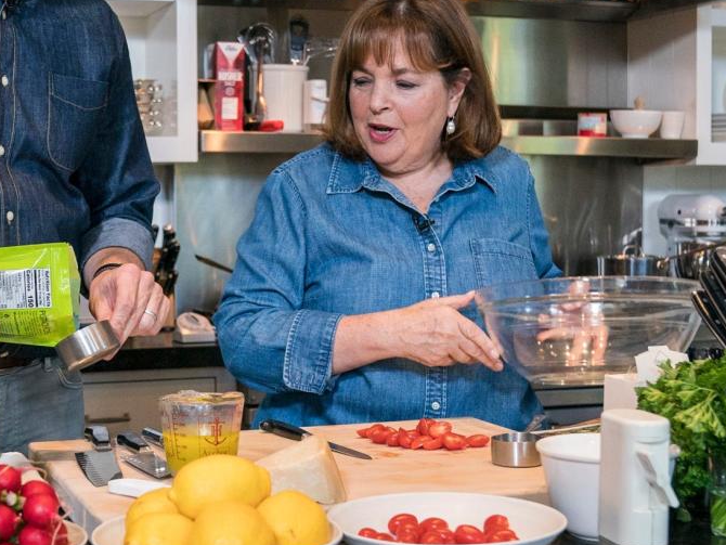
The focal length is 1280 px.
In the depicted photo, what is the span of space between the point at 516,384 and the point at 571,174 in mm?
1990

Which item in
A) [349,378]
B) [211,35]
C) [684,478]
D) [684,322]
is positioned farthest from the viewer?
[211,35]

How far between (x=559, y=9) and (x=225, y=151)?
123cm

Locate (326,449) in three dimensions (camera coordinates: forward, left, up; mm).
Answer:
(1433, 41, -198)

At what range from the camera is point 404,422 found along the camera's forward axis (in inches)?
78.5

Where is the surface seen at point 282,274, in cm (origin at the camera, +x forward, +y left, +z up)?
(212, 13, 0)

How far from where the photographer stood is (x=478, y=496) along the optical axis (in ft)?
4.40

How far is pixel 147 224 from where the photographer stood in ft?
7.29

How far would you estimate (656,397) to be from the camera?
1.39 metres

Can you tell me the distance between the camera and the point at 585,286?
69.6 inches

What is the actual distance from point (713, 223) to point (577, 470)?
270cm

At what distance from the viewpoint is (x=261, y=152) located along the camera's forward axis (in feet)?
11.7

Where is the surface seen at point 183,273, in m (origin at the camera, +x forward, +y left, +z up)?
(3.67, 0.51, 0.00)

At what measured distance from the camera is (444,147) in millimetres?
2312

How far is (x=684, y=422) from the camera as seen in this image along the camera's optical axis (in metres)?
1.34

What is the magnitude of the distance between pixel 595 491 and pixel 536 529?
0.37 feet

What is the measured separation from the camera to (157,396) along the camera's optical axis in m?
3.11

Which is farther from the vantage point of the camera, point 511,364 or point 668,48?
point 668,48

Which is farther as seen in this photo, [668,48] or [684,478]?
[668,48]

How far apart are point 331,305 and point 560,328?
0.50 metres

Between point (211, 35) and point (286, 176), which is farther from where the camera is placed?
point (211, 35)

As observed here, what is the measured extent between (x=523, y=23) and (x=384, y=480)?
2.68m

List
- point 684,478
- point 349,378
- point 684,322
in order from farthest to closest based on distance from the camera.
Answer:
1. point 349,378
2. point 684,322
3. point 684,478
